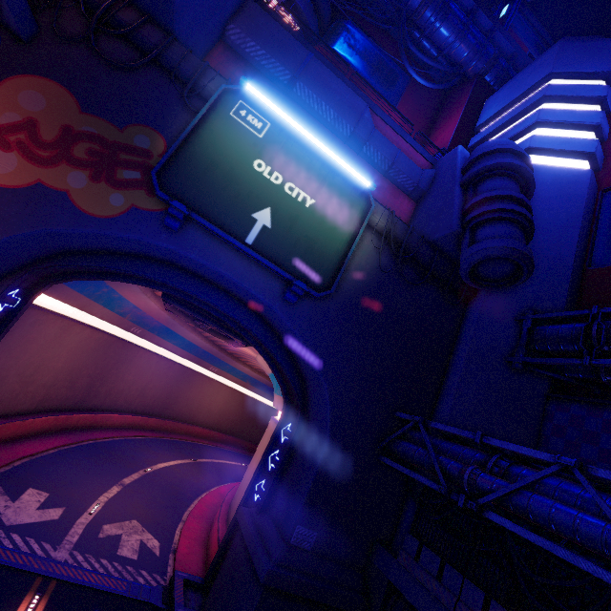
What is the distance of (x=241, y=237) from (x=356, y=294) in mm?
5602

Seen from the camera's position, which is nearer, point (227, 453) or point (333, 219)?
point (333, 219)

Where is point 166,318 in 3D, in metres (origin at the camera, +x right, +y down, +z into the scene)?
(-11.63, 1.08, 25.58)

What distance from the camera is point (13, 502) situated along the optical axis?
13711 millimetres

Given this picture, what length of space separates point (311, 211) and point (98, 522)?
1825cm

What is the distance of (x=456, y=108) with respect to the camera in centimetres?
2898

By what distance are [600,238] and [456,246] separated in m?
8.11

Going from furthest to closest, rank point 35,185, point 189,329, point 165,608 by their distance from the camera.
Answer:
point 189,329 > point 165,608 > point 35,185

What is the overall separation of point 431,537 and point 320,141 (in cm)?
1545

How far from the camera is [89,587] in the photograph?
11.4 meters

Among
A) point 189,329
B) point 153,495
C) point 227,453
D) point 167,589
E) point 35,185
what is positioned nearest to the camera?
point 35,185

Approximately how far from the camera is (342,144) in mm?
16969

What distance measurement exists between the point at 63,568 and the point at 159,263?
1223cm

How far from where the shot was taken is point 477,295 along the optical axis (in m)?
16.0

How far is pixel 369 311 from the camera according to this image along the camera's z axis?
13781mm

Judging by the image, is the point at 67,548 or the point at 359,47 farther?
the point at 359,47

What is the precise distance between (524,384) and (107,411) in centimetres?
3206

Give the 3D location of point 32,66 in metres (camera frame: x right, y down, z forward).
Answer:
(-8.87, -7.79, 9.95)

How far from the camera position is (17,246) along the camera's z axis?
32.2 feet

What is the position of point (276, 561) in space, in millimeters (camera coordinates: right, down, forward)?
(-998, 8784, 10469)

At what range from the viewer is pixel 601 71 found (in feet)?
66.2

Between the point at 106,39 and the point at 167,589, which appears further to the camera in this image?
the point at 167,589

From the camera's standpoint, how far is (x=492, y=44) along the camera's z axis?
2919 cm
